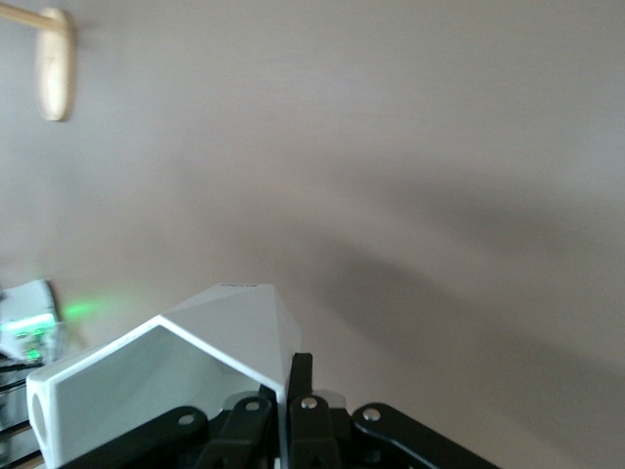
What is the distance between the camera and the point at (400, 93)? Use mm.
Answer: 325 millimetres
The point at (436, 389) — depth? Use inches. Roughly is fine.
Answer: 13 inches
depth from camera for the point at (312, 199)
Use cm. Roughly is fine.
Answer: 40 centimetres
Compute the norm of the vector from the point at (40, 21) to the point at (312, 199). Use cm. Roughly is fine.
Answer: 74 centimetres
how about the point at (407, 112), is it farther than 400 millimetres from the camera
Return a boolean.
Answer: false
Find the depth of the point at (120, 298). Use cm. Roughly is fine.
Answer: 72 centimetres
